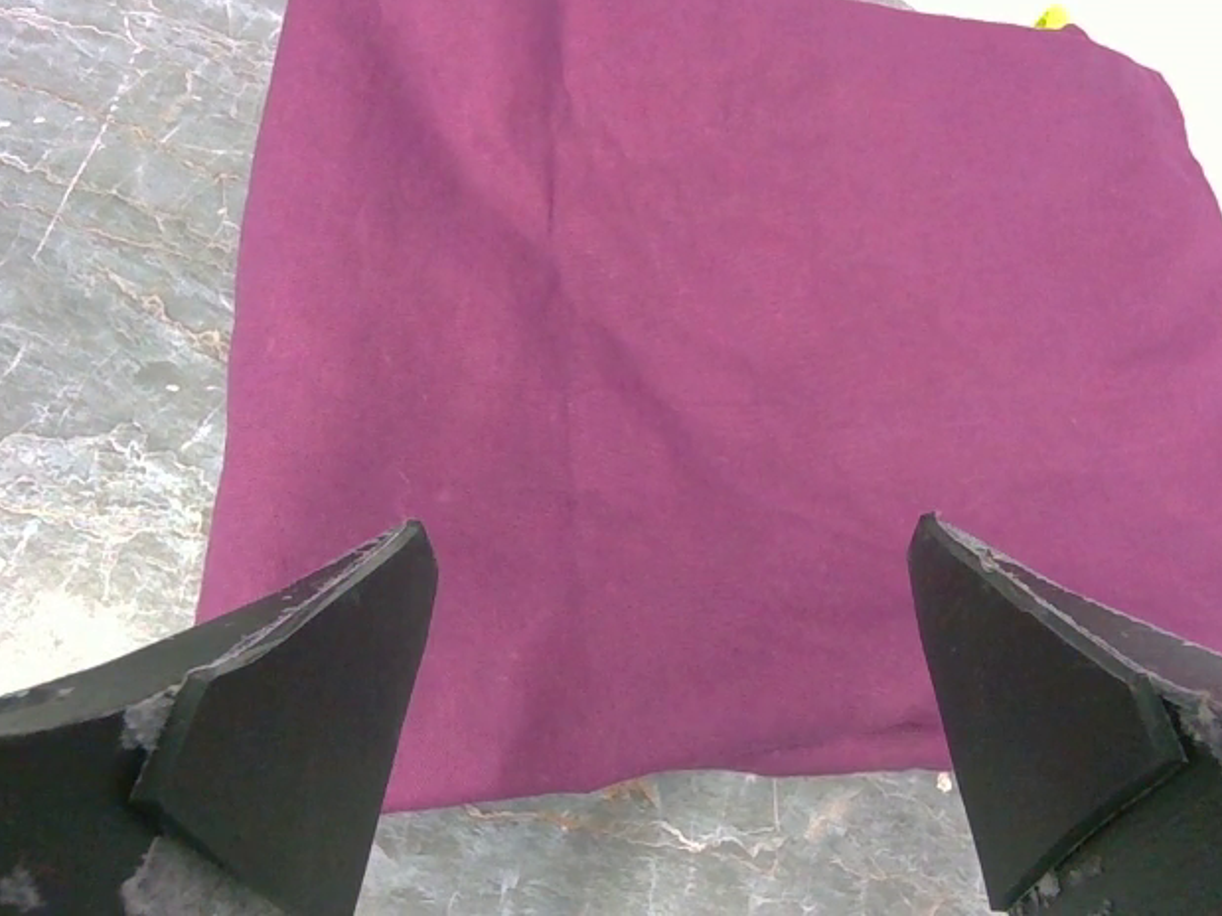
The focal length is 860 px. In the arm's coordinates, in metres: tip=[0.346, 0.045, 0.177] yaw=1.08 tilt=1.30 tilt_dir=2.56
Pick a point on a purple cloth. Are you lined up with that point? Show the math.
Purple cloth: pixel (743, 269)
Spot straight below the gripper: (574, 628)
Offset right in the image ≈ 0.059 m
Offset up in the image ≈ 0.135 m
Image right, in the arm's axes = (cos(yaw), sin(yaw)) = (cos(1.08), sin(1.08)) = (0.471, 0.882)
Image up, in the arm's axes = (-sin(yaw), cos(yaw)) = (-0.882, 0.471)
Move = offset right * image right + offset up * image up = 0.059 * (0.471, 0.882) + 0.135 * (-0.882, 0.471) = (-0.091, 0.116) m
Goal = tip + move = (0.346, 0.045) + (-0.091, 0.116) = (0.255, 0.161) m
Distance to move = sqrt((-0.091)^2 + 0.116^2) = 0.147 m
Lined up (within 0.02 m)? 0.147 >= 0.02, so no
